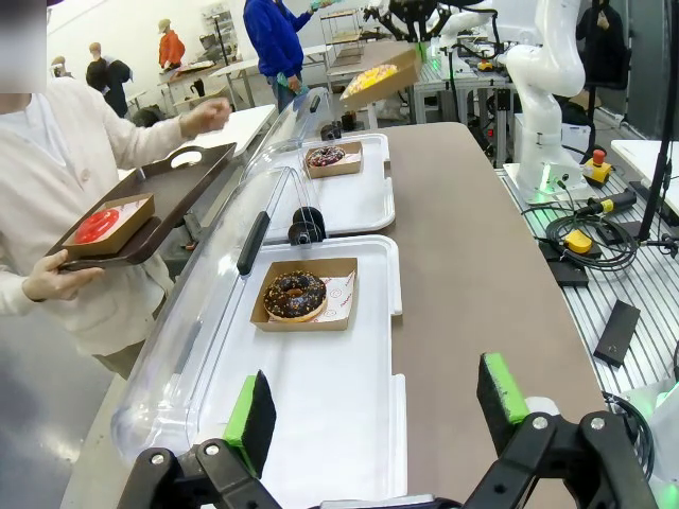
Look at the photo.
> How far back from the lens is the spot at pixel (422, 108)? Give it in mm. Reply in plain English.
Along the camera's viewing axis, the spot at pixel (422, 108) is 2367 millimeters out.
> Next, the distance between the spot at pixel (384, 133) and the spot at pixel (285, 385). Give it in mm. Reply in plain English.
The real-world distance between the spot at pixel (384, 133) and the spot at pixel (285, 385) is approximately 824 millimeters.
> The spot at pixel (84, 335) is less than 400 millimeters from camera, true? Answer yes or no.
no
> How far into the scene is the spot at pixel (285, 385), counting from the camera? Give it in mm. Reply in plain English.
The spot at pixel (285, 385) sits 466 millimeters from the camera.
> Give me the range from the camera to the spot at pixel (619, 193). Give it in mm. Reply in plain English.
The estimated depth of the spot at pixel (619, 193) from the camera is 835 millimeters.
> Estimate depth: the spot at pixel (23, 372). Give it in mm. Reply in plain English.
The spot at pixel (23, 372) has a depth from the camera of 1718 millimeters.
